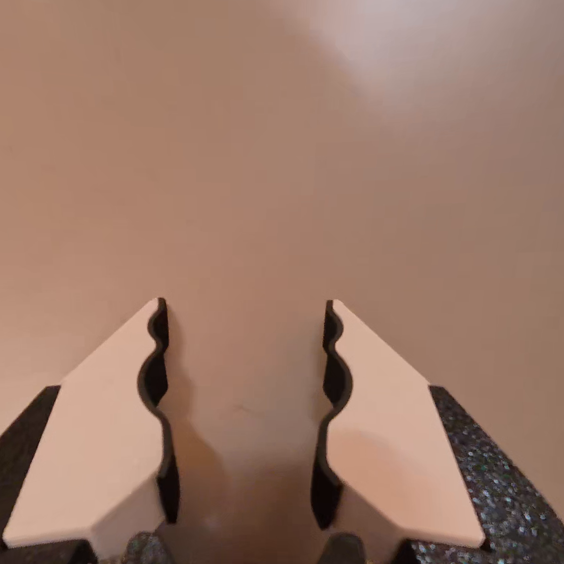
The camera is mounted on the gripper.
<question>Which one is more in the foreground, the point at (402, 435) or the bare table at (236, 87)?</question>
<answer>The point at (402, 435).</answer>
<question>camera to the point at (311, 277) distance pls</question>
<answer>17.9 centimeters.</answer>
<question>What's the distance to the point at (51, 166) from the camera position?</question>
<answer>16.3 centimeters.</answer>
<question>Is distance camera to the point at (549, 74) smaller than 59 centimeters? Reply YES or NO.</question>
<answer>YES.</answer>
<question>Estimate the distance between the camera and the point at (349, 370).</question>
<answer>9.7 centimeters.</answer>
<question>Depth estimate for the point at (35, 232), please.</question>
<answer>14.8 centimeters.</answer>
